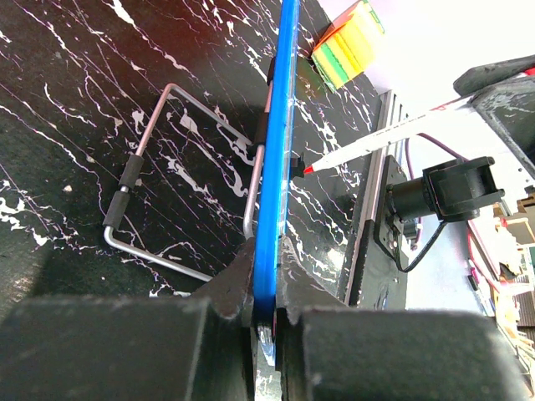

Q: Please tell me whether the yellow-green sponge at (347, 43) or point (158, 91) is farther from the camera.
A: the yellow-green sponge at (347, 43)
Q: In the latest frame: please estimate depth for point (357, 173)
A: 509 mm
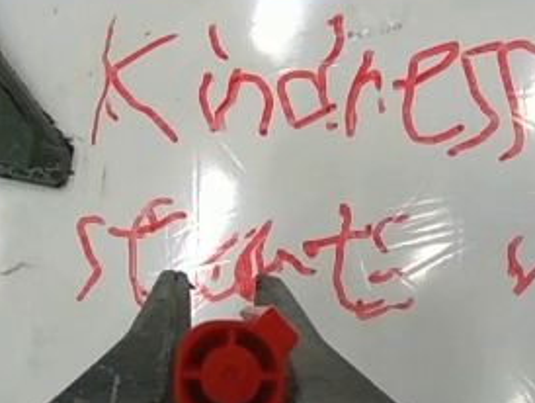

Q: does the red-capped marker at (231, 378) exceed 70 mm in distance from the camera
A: yes
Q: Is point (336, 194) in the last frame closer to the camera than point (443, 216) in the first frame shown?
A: yes
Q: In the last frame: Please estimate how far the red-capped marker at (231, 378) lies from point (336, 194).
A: 143 mm
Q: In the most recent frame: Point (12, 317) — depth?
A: 242 mm
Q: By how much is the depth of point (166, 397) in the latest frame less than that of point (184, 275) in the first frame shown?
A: 168 mm
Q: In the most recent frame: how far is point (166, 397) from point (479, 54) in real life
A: 168 mm
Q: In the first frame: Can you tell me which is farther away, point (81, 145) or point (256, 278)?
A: point (81, 145)
